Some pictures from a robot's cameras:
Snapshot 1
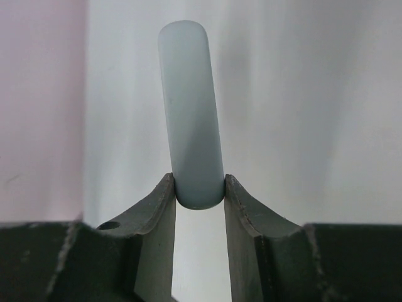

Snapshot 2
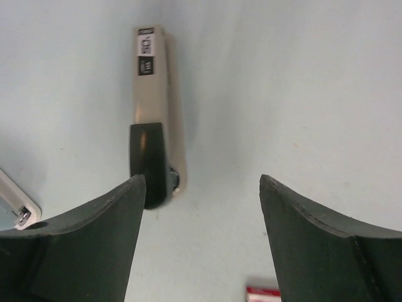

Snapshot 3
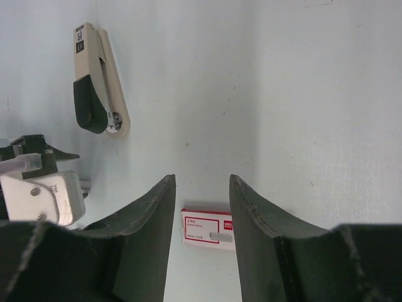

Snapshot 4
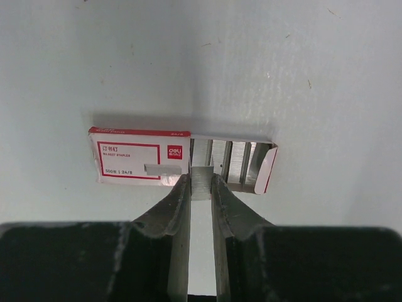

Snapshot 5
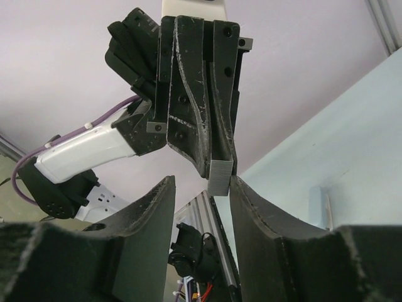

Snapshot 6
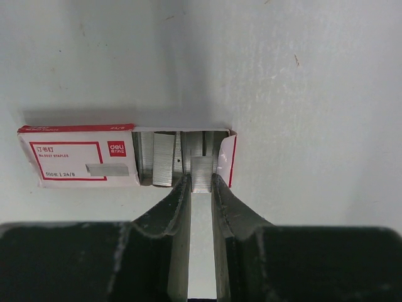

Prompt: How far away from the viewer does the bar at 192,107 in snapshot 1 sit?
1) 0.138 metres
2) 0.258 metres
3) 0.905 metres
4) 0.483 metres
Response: 1

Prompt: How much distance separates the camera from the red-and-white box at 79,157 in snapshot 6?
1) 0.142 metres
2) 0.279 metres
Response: 1

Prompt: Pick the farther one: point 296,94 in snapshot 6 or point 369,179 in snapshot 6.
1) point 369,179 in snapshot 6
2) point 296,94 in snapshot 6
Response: 1

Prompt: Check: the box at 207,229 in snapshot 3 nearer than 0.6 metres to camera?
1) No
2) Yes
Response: 2

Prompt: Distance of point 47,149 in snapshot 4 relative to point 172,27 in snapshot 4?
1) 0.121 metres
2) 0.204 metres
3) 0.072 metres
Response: 1

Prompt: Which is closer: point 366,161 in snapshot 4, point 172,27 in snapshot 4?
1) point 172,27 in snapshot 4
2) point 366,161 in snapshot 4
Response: 1

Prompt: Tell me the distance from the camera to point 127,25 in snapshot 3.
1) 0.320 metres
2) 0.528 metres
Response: 1

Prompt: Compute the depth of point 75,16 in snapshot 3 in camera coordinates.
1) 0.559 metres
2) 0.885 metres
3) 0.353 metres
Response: 3

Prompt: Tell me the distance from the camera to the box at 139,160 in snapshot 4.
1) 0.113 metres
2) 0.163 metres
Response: 2

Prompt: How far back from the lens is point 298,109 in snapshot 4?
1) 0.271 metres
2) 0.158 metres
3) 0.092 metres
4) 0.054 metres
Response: 2

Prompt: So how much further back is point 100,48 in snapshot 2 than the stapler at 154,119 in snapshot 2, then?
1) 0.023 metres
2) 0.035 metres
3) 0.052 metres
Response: 3

